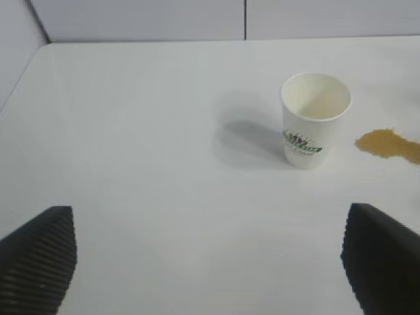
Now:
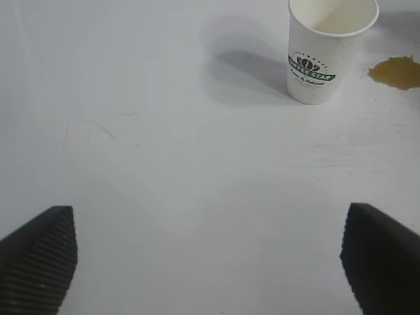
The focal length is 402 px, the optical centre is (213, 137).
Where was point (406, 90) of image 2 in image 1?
[387, 158]
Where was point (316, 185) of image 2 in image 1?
[307, 241]
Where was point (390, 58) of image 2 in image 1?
[374, 130]
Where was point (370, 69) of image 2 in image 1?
[356, 140]
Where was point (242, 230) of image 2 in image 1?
[242, 279]
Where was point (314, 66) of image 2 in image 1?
[303, 141]
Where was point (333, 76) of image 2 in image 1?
[320, 148]
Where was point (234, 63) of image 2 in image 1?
[240, 132]
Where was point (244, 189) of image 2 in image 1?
[245, 243]
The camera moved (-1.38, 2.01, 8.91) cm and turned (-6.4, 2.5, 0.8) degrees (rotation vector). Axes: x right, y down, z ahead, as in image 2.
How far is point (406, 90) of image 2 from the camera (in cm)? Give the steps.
Match in image 1: (387, 158)
Lens distortion: small
Corrected for the turn = (387, 158) rotated by (6.4, -2.5, -0.8) degrees = (367, 111)
Parallax in x = 367 - 406 = -39 px
Pixels from centre = 367 - 213 = 154 px
Depth = (focal length · move right - pixels from centre · move ahead) / parallax = (402 · (-1.38) - 154 · 8.91) / (-39) = (-554.76 - 1372.14) / (-39) = -1926.9 / (-39) = 49.4 cm
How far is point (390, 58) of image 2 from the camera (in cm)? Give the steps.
Match in image 1: (374, 130)
Lens distortion: small
Corrected for the turn = (374, 130) rotated by (6.4, -2.5, -0.8) degrees = (355, 83)
Parallax in x = 355 - 390 = -35 px
Pixels from centre = 355 - 213 = 142 px
Depth = (focal length · move right - pixels from centre · move ahead) / parallax = (402 · (-1.38) - 142 · 8.91) / (-35) = (-554.76 - 1265.22) / (-35) = -1819.98 / (-35) = 52.0 cm
